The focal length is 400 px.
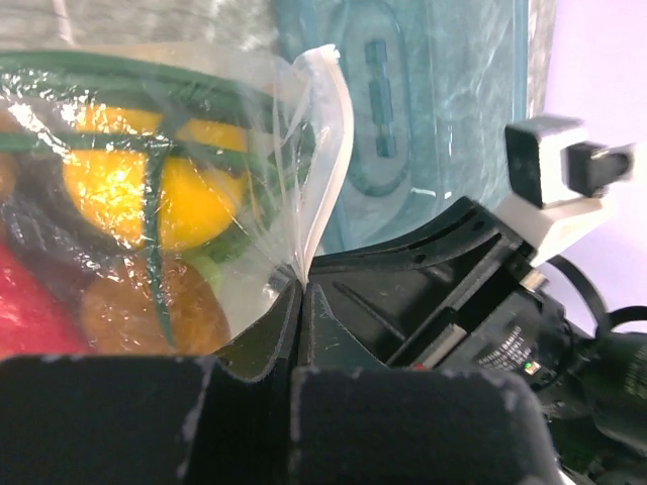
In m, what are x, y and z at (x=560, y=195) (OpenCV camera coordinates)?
(0.118, -0.025, 0.194)

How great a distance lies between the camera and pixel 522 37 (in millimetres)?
503

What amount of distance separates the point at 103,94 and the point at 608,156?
0.271 metres

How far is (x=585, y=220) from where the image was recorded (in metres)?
0.187

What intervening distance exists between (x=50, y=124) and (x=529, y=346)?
289mm

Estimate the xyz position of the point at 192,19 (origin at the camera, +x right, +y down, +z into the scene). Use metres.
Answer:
(-0.085, -0.148, 0.258)

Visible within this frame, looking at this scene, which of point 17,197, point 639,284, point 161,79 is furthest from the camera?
point 639,284

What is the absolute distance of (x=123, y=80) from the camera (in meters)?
0.241

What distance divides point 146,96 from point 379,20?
0.727 feet

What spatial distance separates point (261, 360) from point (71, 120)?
0.219m

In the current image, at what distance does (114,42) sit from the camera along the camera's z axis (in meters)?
0.234

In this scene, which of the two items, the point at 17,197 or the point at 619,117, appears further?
the point at 619,117

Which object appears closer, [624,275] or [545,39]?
[545,39]

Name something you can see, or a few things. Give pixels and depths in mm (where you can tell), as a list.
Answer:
- whitish zipper strip (345, 135)
- yellow-orange fruit (194, 202): 274 mm

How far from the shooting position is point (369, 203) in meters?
0.396

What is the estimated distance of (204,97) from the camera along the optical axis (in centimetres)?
27.6

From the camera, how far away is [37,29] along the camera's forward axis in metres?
0.212

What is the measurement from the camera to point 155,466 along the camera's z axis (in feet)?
0.094
